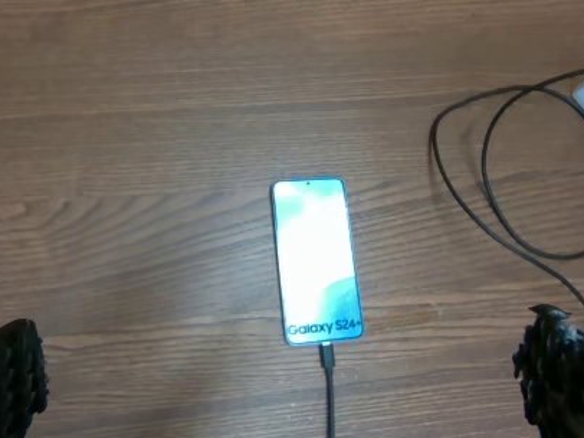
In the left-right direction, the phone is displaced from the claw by 4.7 centimeters right.
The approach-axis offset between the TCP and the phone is 29.7 centimeters.
